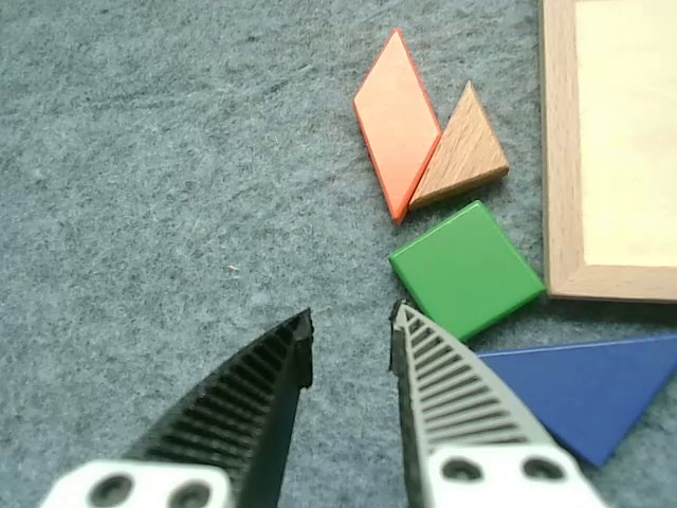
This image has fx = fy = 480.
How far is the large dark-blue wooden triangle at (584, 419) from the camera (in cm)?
12.8
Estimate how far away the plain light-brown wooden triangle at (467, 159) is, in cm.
15.3
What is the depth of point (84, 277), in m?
0.192
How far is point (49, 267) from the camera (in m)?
0.196
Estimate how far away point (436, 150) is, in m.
0.160
